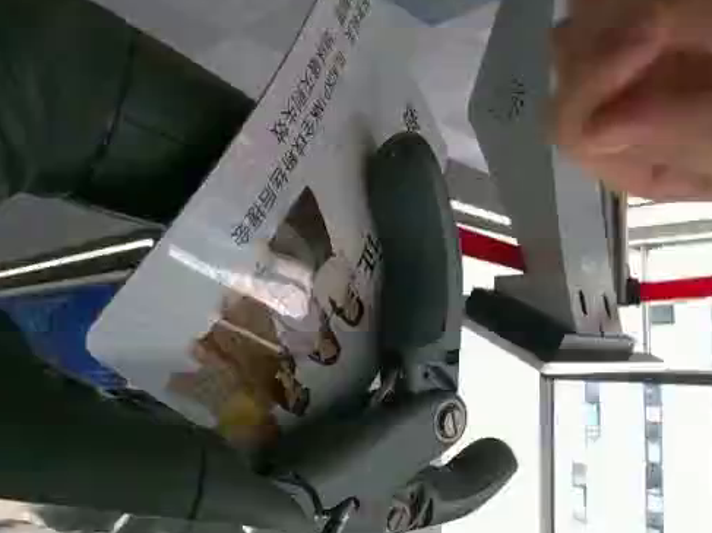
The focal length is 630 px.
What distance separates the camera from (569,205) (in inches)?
46.55

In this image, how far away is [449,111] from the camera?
8.672ft

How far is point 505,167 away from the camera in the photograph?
123.8 cm

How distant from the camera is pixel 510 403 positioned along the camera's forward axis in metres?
3.286

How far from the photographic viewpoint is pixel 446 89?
243.8 cm

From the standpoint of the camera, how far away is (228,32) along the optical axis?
7.008 ft

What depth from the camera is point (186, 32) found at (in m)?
2.155

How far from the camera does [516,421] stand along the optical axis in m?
3.296

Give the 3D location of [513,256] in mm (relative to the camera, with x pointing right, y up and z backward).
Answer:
(301, 19, -1184)

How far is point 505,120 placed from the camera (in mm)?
1253

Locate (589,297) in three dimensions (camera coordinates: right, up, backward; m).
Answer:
(0.444, -0.058, -1.163)
